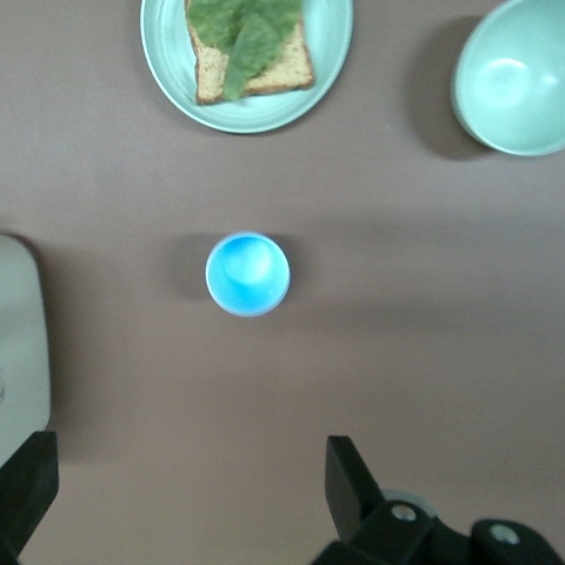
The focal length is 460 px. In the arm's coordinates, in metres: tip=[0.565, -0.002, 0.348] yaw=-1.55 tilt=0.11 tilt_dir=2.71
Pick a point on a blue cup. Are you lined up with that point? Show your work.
Blue cup: pixel (247, 273)
Where the gripper would land: (224, 297)
Error right in the image ≈ 0.022 m
Error up in the image ≈ 0.014 m
Image right, in the arm's axes = (cos(yaw), sin(yaw)) = (cos(-1.55), sin(-1.55)) = (0.021, -1.000)
Image up, in the arm's axes = (-sin(yaw), cos(yaw)) = (1.000, 0.021)
Move = error right × image right + error up × image up = 0.022 × (0.021, -1.000) + 0.014 × (1.000, 0.021) = (0.014, -0.022) m
Target = tip + move = (0.565, -0.002) + (0.014, -0.022) = (0.579, -0.024) m
Length of the move = √(0.014² + (-0.022)²) = 0.026 m
Lined up (within 0.02 m)? 0.026 ≥ 0.02, so no
